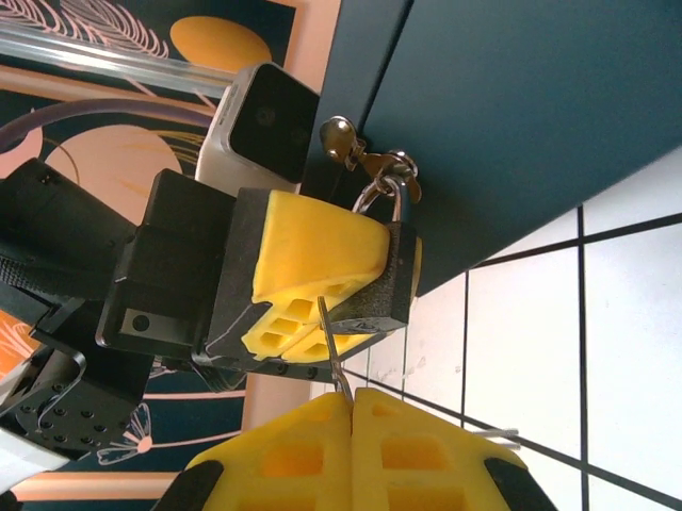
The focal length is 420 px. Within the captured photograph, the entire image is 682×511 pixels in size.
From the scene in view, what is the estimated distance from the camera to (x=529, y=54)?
0.078 metres

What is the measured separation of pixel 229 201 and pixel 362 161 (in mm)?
64

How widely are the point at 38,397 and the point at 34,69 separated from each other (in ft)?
2.667

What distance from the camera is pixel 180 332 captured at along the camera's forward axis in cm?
15.9

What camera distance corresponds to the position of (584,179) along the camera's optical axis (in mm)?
85

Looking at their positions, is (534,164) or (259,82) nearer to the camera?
(534,164)

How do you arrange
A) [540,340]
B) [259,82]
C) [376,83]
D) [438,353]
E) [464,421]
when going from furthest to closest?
[438,353] > [464,421] > [540,340] > [259,82] > [376,83]

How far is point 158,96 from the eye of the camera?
2.712 ft

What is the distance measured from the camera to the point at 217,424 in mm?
762

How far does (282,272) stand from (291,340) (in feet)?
0.112

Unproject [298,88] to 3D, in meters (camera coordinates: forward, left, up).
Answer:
(0.186, 0.018, 0.076)

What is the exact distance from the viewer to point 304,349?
148 mm

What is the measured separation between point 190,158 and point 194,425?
505mm

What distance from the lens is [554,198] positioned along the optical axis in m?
0.093

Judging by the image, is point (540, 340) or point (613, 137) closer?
point (613, 137)

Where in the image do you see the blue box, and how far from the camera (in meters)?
(512, 128), 0.091 meters

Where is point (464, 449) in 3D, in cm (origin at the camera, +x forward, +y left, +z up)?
(6.5, -1.9, -3.0)

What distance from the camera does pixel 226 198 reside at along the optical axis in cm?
17.0

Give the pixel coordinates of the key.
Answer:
[333, 349]

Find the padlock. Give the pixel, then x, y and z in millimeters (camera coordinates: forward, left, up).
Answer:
[389,303], at (109, -13, -11)
